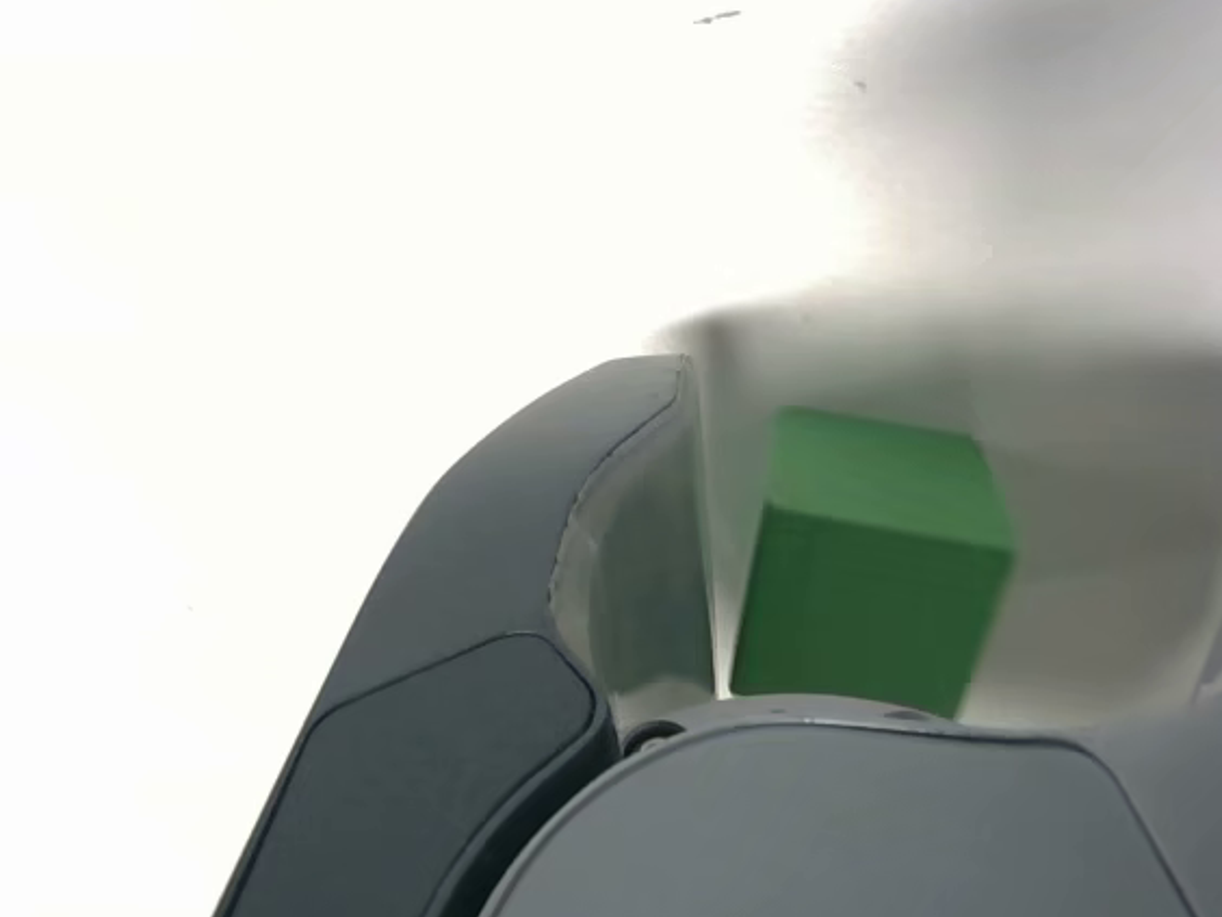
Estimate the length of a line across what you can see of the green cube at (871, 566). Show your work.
True size: about 3.6 cm
Edge pixels: (757, 548), (1001, 588)
Size in the image = sqrt((1001 - 757)^2 + (588 - 548)^2) = 247 px
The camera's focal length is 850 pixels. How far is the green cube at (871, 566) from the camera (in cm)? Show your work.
Depth = focal length * true size / size in the image = 850 * 3.6 / 247 = 12.4 cm
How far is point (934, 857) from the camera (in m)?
0.051
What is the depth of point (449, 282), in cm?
16.5
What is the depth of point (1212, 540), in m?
0.167
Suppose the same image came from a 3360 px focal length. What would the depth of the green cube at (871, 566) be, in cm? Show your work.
Depth = focal length * true size / size in the image = 3360 * 3.6 / 247 = 49.0 cm
